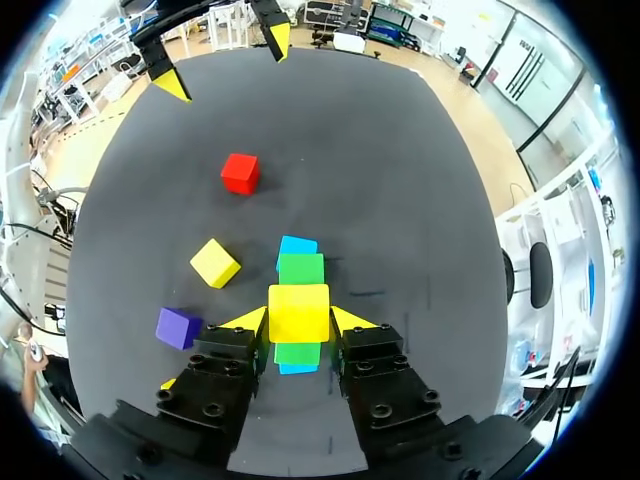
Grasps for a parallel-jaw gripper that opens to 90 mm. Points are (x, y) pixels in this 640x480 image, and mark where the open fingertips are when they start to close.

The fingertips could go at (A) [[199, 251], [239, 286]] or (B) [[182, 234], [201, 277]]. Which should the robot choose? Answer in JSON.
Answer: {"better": "A", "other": "finger_hits_object"}

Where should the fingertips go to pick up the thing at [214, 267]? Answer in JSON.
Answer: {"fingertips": [[208, 295], [241, 249]]}

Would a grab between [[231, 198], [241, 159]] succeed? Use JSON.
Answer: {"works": true}

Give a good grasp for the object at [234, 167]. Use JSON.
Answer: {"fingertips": [[244, 208], [248, 153]]}

